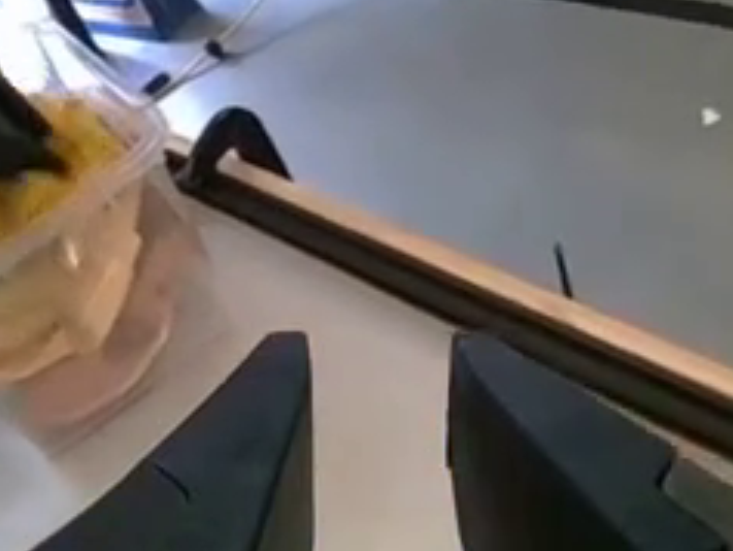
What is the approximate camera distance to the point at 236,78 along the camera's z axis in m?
2.48

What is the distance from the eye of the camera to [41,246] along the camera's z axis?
495 mm

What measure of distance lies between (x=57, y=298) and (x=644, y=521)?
19.32 inches

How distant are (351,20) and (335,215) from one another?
195.6 centimetres

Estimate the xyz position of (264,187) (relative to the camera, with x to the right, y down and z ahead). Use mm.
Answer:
(-71, -61, 685)

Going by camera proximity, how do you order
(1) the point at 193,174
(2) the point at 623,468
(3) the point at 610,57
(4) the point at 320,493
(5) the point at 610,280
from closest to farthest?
(2) the point at 623,468 < (4) the point at 320,493 < (1) the point at 193,174 < (5) the point at 610,280 < (3) the point at 610,57

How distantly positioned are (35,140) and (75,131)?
0.03 meters

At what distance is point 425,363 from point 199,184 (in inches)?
10.01

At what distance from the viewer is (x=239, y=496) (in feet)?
0.23

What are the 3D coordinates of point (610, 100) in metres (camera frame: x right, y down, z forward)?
(0.468, -0.340, 1.953)

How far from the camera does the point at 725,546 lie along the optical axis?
0.07 m

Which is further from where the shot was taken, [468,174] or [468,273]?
[468,174]

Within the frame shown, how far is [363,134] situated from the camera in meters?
2.14

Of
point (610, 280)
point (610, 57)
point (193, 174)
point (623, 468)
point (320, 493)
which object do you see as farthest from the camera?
point (610, 57)

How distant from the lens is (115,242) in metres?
0.54

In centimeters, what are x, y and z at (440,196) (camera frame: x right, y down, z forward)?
(13.9, -15.4, 193.0)

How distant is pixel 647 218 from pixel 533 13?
2.413 ft

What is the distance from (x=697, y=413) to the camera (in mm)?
476

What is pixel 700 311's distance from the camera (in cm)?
155.5

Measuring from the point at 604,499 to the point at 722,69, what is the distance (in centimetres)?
199.2

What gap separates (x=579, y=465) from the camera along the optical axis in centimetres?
7.6

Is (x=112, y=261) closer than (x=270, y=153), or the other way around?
(x=112, y=261)

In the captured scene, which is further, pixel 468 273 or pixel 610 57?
pixel 610 57
